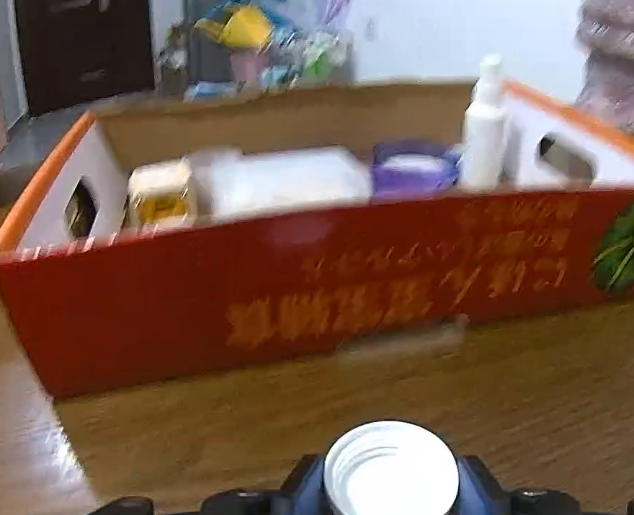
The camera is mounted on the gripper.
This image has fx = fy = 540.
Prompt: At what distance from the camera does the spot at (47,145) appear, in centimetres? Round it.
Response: The depth of the spot at (47,145) is 340cm.

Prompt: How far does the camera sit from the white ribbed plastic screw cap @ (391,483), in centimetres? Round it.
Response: The depth of the white ribbed plastic screw cap @ (391,483) is 14cm.

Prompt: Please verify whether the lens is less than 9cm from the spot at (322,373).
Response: No.

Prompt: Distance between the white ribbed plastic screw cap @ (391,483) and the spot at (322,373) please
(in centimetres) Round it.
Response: The 3D distance between the white ribbed plastic screw cap @ (391,483) and the spot at (322,373) comes to 8cm.

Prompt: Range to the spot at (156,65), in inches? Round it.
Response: From the viewpoint of this photo, the spot at (156,65) is 171in away.

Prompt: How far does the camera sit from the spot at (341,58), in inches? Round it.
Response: The spot at (341,58) sits 78in from the camera.

